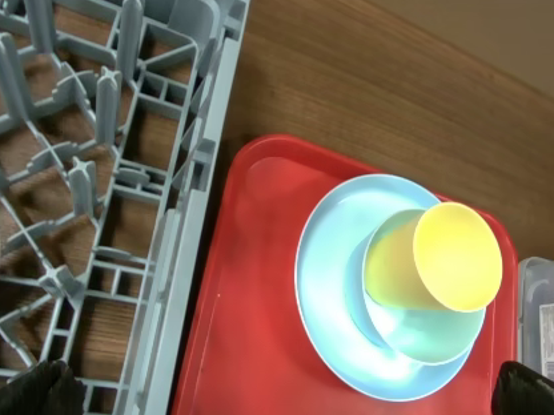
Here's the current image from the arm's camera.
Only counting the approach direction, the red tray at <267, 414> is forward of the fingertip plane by 6 inches.
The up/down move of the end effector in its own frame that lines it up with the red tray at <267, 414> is 7 inches down.
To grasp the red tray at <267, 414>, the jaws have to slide left.
